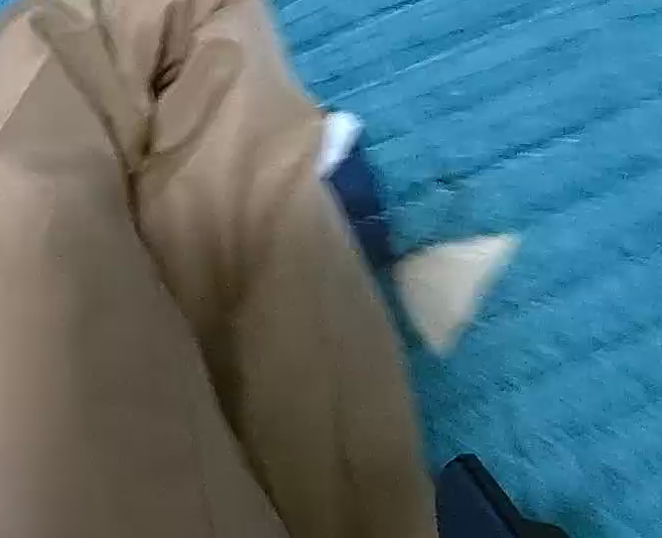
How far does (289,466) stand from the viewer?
0.134m

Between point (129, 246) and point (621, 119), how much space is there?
0.129 m

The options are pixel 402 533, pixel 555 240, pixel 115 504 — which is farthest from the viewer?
pixel 555 240

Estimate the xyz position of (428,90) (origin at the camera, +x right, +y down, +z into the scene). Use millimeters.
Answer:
(28, -49, 166)

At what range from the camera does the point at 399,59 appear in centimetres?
16.9

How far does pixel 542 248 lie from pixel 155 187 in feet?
0.316

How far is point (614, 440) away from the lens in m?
0.143

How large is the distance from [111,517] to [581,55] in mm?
160

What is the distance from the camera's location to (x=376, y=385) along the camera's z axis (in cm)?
13.7

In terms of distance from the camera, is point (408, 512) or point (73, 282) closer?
point (73, 282)

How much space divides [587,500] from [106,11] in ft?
0.556

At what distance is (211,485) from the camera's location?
11.1 cm

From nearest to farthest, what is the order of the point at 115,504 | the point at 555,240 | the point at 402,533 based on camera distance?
the point at 115,504 < the point at 402,533 < the point at 555,240

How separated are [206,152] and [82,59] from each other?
0.036m

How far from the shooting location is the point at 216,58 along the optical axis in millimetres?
138

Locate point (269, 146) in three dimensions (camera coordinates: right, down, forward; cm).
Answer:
(-1.3, -2.7, 13.7)

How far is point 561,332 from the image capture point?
0.150 metres

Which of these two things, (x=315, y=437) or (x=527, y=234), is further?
(x=527, y=234)

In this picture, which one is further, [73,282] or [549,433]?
[549,433]

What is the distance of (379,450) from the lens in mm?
135

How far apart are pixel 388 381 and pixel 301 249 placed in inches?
1.38

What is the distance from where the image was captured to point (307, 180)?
138 mm

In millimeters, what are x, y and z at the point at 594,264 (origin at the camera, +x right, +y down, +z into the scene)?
(68, -2, 150)
